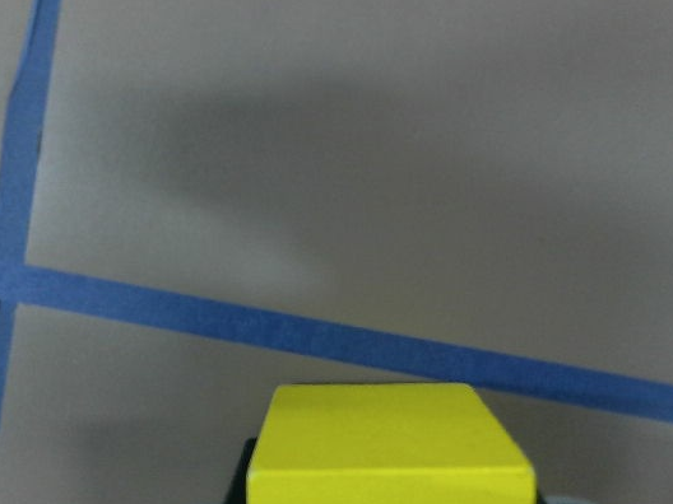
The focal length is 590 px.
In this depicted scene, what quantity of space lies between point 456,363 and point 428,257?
3.1cm

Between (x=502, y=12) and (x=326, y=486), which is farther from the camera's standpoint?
(x=502, y=12)

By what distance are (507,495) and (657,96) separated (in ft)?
0.384

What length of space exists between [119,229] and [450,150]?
0.096 m

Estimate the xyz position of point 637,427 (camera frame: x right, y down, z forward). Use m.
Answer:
(0.087, 0.051, 0.171)

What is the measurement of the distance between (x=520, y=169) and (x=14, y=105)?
143 millimetres

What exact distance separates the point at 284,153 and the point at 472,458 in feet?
0.309

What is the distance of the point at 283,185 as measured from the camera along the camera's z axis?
0.165 meters

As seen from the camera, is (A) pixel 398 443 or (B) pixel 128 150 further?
(B) pixel 128 150

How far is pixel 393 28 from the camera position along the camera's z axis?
16.1 centimetres

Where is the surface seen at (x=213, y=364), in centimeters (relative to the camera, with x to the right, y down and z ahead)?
(-3.5, 3.2, 16.9)

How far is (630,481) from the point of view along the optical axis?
172 millimetres

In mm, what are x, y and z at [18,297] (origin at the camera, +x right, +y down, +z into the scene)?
(-91, 13, 167)

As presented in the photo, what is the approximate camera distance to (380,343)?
0.552 feet

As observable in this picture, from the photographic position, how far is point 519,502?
10.8 cm

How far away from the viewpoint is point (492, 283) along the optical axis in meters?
0.167

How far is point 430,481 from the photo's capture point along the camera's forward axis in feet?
0.350

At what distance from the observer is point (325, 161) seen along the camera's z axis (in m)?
0.165

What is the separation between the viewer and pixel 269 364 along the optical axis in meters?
0.169

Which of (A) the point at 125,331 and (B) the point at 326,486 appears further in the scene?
(A) the point at 125,331

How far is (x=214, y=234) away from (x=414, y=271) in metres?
0.058
